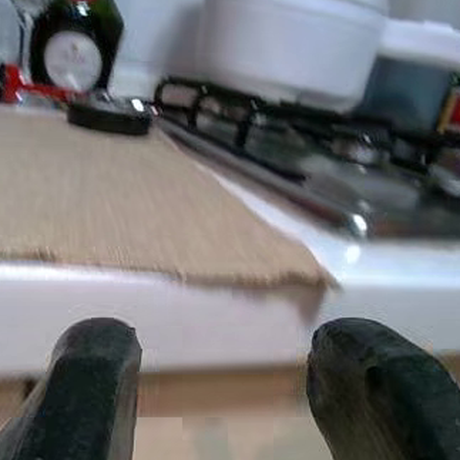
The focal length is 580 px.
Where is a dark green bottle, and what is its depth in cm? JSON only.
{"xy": [76, 36], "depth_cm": 57.9}
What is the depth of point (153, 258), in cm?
20.1
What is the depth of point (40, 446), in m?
0.061
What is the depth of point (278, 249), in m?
0.239
